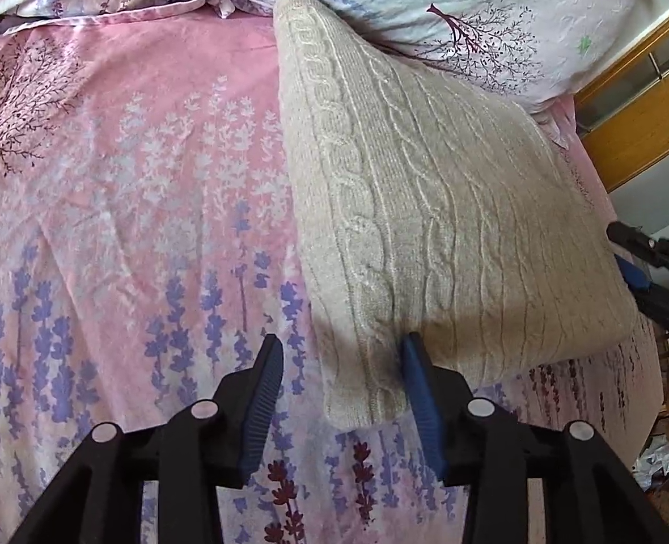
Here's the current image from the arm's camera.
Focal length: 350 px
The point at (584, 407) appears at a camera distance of 0.22 metres.
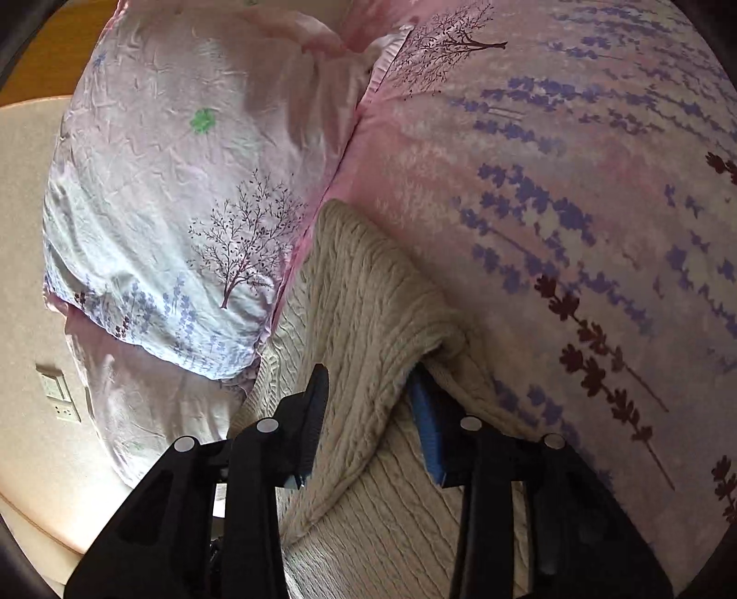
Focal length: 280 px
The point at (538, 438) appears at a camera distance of 0.08 metres.
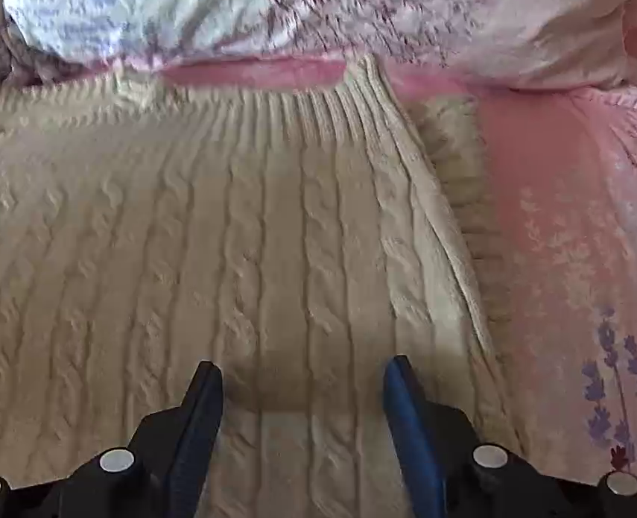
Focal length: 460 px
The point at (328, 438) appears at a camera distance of 0.12 metres.
